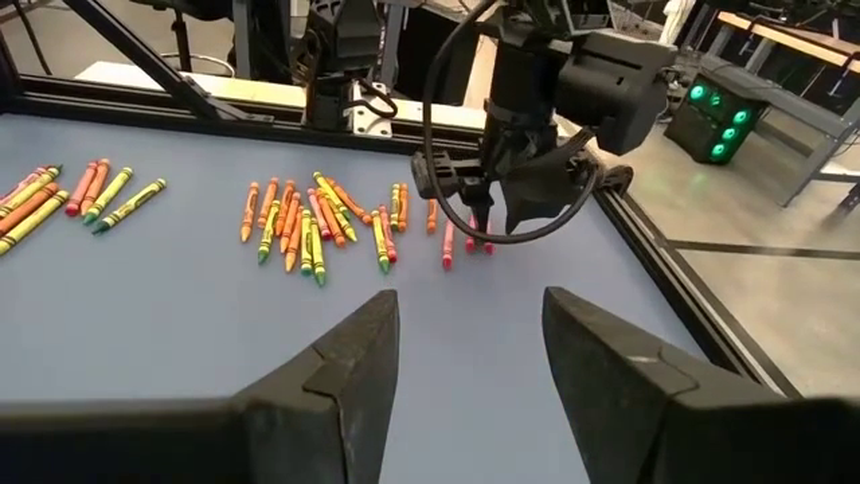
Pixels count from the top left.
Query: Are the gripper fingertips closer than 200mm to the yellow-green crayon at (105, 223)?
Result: Nope
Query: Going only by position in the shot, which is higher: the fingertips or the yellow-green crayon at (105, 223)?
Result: The yellow-green crayon at (105, 223)
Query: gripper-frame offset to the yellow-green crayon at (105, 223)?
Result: 295mm to the left, then 66mm down, then 266mm forward
